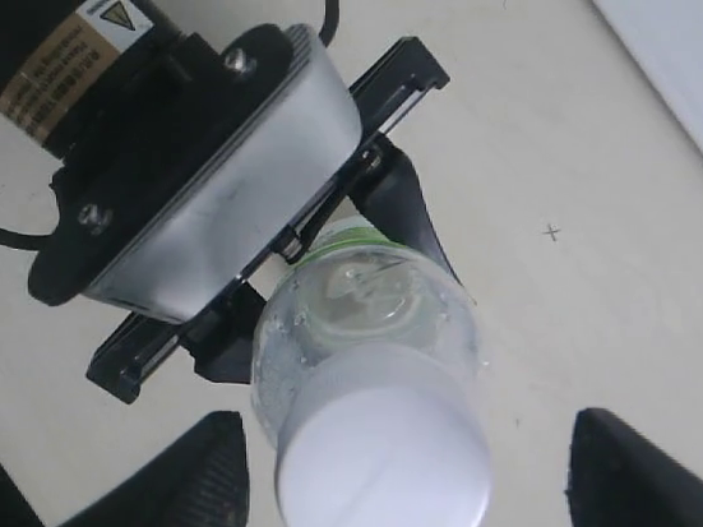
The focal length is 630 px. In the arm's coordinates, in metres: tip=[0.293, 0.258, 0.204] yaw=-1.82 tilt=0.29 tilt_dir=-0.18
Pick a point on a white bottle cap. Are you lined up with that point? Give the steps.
White bottle cap: pixel (384, 468)
Where the gripper would land: (411, 458)
Offset right in the image ≈ -0.005 m
Offset up in the image ≈ 0.000 m
Image right, in the arm's axes = (cos(yaw), sin(yaw)) = (cos(-1.82), sin(-1.82)) = (-0.247, -0.969)
Image up, in the arm's axes = (-sin(yaw), cos(yaw)) = (0.969, -0.247)
Move = offset right × image right + offset up × image up = -0.005 × (-0.247, -0.969) + 0.000 × (0.969, -0.247) = (0.001, 0.005) m
New position = tip + move = (0.293, 0.258) + (0.001, 0.005) = (0.294, 0.263) m
Distance to move = √(0.001² + 0.005²) = 0.005 m
Lined up (within 0.02 m)? 0.005 < 0.02, so yes
